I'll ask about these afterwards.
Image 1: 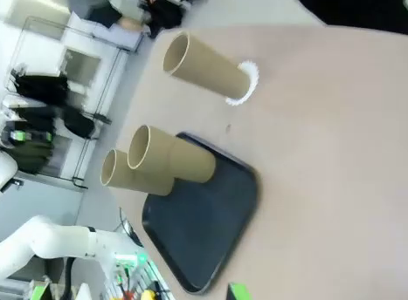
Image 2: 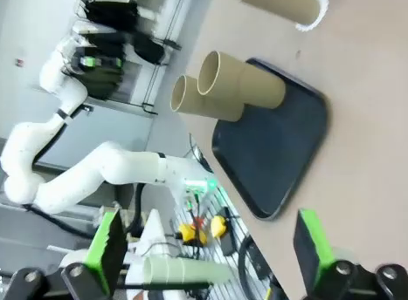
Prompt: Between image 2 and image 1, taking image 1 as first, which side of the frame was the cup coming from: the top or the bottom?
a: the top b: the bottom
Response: b

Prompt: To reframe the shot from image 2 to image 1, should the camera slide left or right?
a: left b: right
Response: b

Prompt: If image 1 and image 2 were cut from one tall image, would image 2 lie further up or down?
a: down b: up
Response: a

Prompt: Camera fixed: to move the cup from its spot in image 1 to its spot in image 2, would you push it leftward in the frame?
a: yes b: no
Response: b

